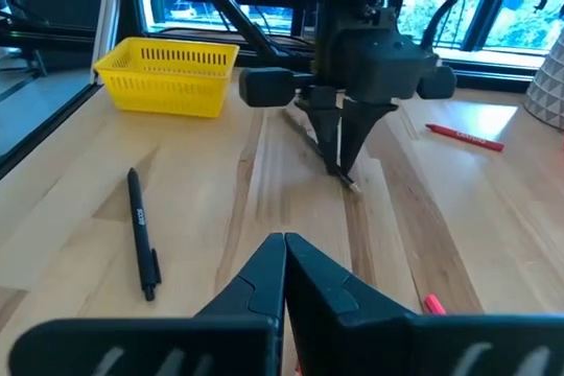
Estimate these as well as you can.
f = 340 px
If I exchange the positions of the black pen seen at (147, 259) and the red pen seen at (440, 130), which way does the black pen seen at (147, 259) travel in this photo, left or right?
right
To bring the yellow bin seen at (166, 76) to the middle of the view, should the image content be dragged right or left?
right
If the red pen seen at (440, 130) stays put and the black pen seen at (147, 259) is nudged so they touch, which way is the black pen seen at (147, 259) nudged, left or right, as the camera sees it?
right
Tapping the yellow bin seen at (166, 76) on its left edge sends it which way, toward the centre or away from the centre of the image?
toward the centre
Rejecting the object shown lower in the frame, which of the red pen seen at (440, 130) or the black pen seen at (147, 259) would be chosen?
the red pen
